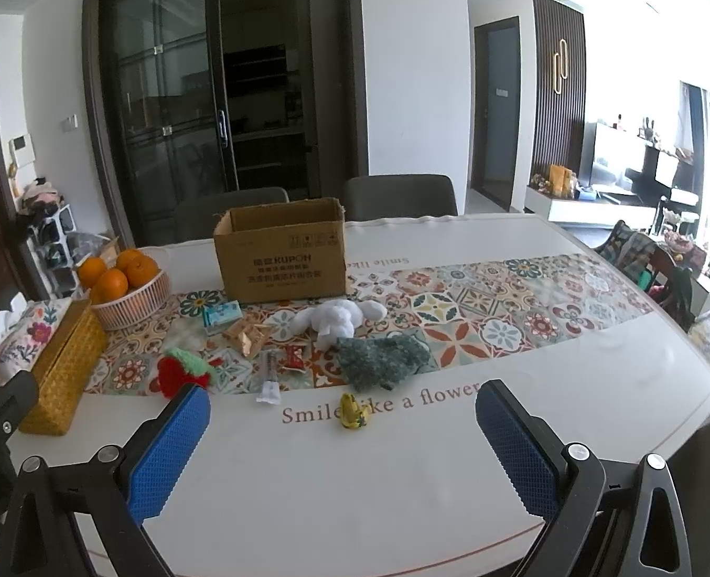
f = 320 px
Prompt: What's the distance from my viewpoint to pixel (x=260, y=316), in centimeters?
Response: 57.7

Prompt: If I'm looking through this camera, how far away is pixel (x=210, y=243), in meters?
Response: 0.868

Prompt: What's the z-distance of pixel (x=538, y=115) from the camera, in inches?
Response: 89.9

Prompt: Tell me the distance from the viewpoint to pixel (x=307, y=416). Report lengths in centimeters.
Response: 39.9

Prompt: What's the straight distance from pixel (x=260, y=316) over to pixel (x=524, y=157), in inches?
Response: 119.7

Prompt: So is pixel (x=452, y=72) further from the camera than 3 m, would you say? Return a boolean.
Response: false

